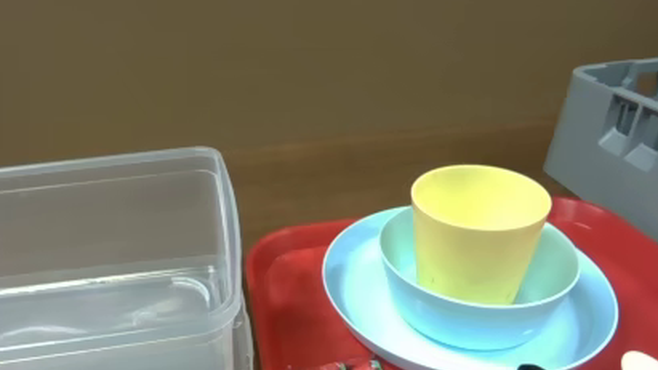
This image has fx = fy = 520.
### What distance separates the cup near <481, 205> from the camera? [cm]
~32.4 centimetres.

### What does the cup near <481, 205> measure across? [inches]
~2.7 inches.

